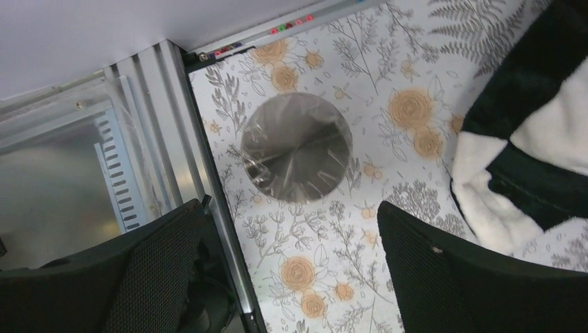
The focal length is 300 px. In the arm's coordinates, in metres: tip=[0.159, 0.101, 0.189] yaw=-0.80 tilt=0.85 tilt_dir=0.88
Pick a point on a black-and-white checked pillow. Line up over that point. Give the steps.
Black-and-white checked pillow: at (534, 139)
Spot straight below the gripper: (298, 198)
Gap right in the picture ≈ 0.203 m
Gap up in the picture ≈ 0.044 m
Picture right, in the arm's axes = (cos(yaw), sin(yaw)) = (cos(-0.80), sin(-0.80)) = (0.697, -0.717)
Picture up, in the arm's axes = (-sin(yaw), cos(yaw)) = (0.717, 0.697)
Move = gap right × picture right + gap up × picture up = 0.203 × (0.697, -0.717) + 0.044 × (0.717, 0.697) = (0.173, -0.115) m
Goal = tip + move = (0.159, 0.101) + (0.173, -0.115) = (0.332, -0.014) m
Distance to move = √(0.173² + (-0.115)²) = 0.208 m
Lined up before moving (within 0.02 m)? 0.208 ≥ 0.02, so no
